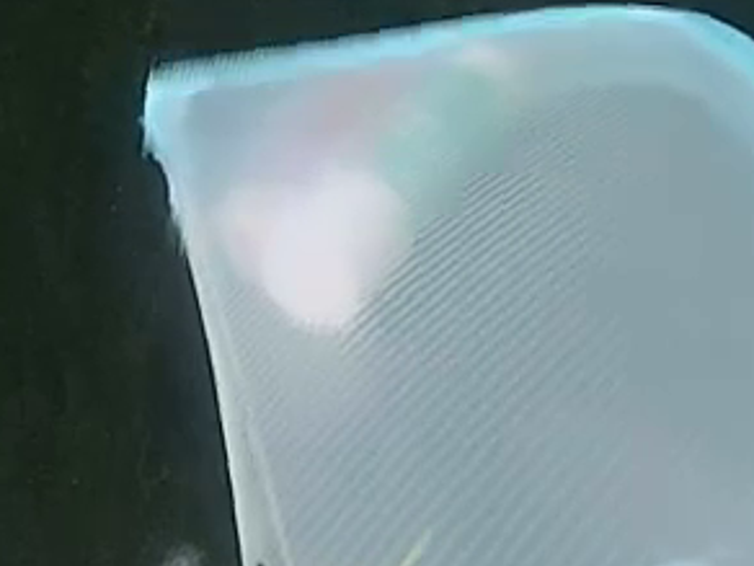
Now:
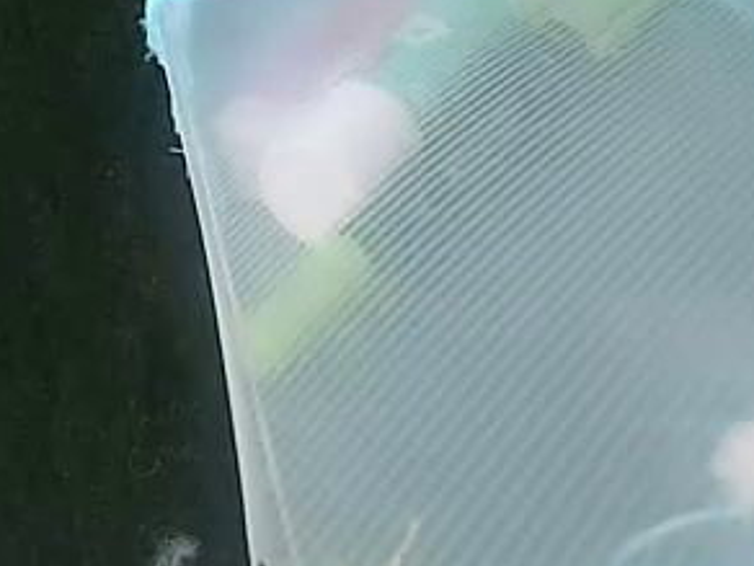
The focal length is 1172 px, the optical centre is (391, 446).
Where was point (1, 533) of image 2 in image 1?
[9, 540]
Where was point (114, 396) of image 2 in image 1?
[121, 406]
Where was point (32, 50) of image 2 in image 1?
[43, 68]
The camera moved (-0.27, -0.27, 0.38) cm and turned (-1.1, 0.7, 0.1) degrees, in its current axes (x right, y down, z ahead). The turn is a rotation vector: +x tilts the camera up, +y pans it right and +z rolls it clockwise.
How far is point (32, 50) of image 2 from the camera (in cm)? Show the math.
Same point in image 1: (43, 68)
Lens distortion: small
Corrected for the turn = (43, 68) rotated by (1.1, -0.7, -0.1) degrees = (24, 42)
Parallax in x = 24 - 32 = -8 px, too small to triangulate
Depth ≈ 25.9 cm
